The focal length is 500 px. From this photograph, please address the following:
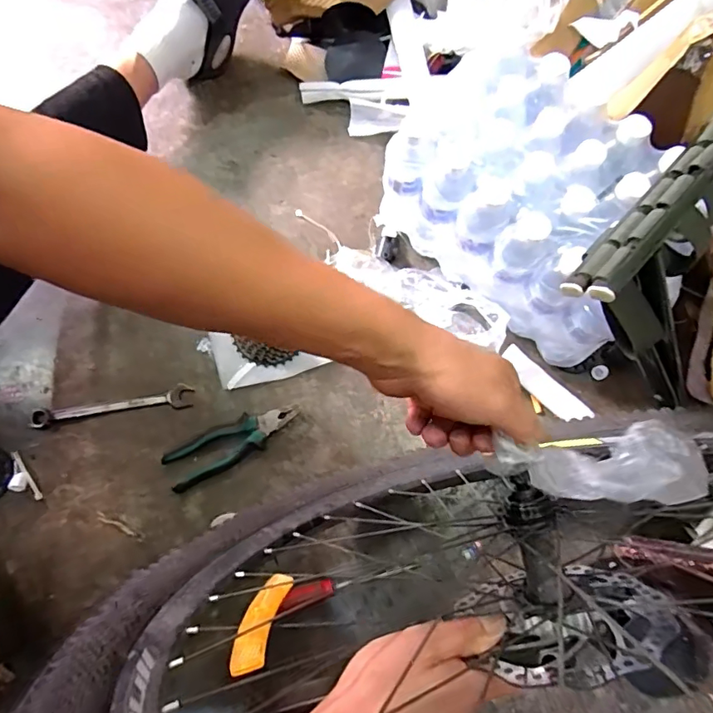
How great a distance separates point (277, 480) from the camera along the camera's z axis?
0.691 metres

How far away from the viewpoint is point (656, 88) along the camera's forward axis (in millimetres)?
576

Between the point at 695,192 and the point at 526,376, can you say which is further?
the point at 526,376

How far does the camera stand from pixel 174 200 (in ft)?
0.858

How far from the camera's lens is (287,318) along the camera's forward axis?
0.295m

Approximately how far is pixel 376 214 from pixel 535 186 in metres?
0.254

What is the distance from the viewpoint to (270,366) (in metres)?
0.717

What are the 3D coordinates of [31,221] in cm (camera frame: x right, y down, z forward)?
(-15.7, -6.5, 24.2)

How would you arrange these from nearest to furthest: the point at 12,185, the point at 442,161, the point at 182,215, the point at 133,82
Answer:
the point at 12,185 → the point at 182,215 → the point at 442,161 → the point at 133,82

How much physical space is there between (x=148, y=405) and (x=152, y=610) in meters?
0.378

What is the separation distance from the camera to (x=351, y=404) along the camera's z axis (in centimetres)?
71.2

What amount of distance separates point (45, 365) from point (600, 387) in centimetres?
79.7

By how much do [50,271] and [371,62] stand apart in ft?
2.466

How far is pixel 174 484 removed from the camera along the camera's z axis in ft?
2.234

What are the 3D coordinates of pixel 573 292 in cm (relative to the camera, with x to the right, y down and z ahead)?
(20.6, -6.1, 47.3)

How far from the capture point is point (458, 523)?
2.238 ft

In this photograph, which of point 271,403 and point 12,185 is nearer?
point 12,185

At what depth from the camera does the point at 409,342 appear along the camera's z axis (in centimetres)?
30.9

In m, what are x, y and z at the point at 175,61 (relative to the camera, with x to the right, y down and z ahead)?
(-0.274, -0.447, 0.757)

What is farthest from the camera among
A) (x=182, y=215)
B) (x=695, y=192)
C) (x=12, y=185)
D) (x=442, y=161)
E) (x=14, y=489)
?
(x=14, y=489)

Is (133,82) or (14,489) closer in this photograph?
(14,489)

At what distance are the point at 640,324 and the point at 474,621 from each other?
13.09 inches

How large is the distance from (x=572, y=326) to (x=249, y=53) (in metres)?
0.721
